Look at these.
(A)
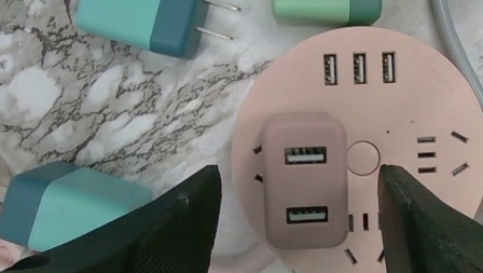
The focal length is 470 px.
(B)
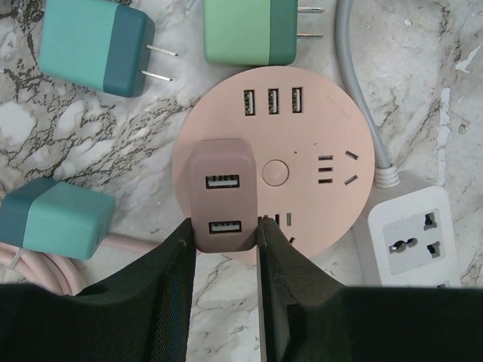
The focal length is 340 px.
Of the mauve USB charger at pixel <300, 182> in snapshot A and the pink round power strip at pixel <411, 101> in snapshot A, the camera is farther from the pink round power strip.
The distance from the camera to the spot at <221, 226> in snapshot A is 9 inches.
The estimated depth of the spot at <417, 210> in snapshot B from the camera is 7 inches.
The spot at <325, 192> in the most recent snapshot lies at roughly 7 inches from the camera.
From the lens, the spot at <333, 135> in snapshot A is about 6 inches away.
